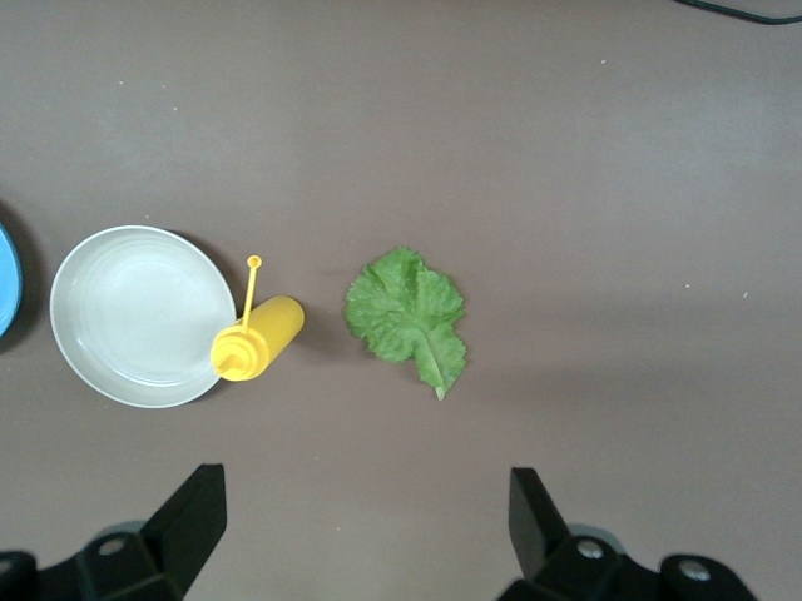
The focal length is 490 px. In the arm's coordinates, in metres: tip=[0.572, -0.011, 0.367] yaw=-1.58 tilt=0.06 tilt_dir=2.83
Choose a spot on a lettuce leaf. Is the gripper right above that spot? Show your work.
Lettuce leaf: at (402, 306)
Going straight down, the gripper lands at: (396, 302)
Gap right in the picture ~ 0.007 m
Gap up in the picture ~ -0.004 m
Picture right, in the arm's axes = (cos(yaw), sin(yaw)) = (cos(-1.58), sin(-1.58)) = (-0.009, -1.000)
Picture up, in the arm's axes = (-sin(yaw), cos(yaw)) = (1.000, -0.009)
Move = gap right * picture right + gap up * picture up = 0.007 * (-0.009, -1.000) + (-0.004) * (1.000, -0.009) = (-0.004, -0.007) m
Goal = tip + move = (0.572, -0.011) + (-0.004, -0.007) = (0.568, -0.018) m
Distance to move = sqrt((-0.004)**2 + (-0.007)**2) = 0.008 m
Lined up (within 0.02 m)? 0.008 < 0.02, so yes
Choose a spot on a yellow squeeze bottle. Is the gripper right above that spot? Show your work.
Yellow squeeze bottle: at (246, 347)
Going straight down, the gripper lands at: (396, 302)
Gap right in the picture ~ -0.116 m
Gap up in the picture ~ -0.012 m
Picture right, in the arm's axes = (cos(yaw), sin(yaw)) = (cos(-1.58), sin(-1.58)) = (-0.009, -1.000)
Picture up, in the arm's axes = (-sin(yaw), cos(yaw)) = (1.000, -0.009)
Move = gap right * picture right + gap up * picture up = -0.116 * (-0.009, -1.000) + (-0.012) * (1.000, -0.009) = (-0.011, 0.116) m
Goal = tip + move = (0.572, -0.011) + (-0.011, 0.116) = (0.561, 0.105) m
Distance to move = sqrt((-0.011)**2 + 0.116**2) = 0.117 m
Lined up (within 0.02 m)? 0.117 >= 0.02, so no
